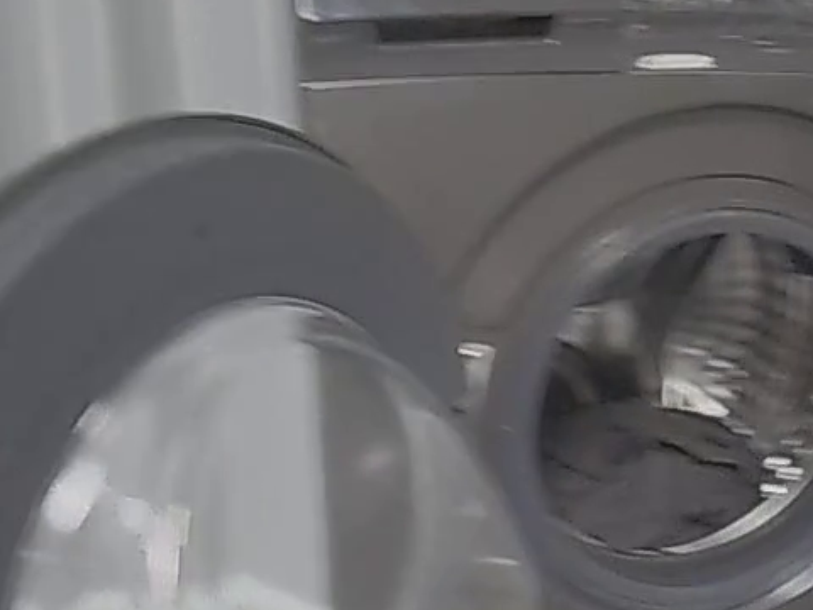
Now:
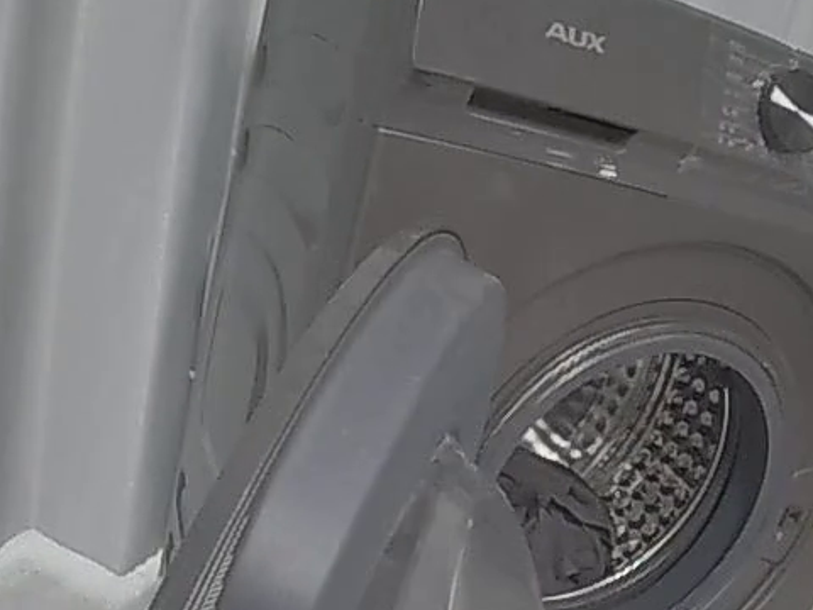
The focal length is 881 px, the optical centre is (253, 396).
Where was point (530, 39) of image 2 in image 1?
out of view
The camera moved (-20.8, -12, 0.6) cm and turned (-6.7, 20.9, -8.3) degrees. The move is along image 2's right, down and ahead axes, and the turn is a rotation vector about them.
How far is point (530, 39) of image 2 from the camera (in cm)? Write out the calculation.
Match in image 1: out of view, so can't triangulate
Estimated depth ≈ 49.3 cm
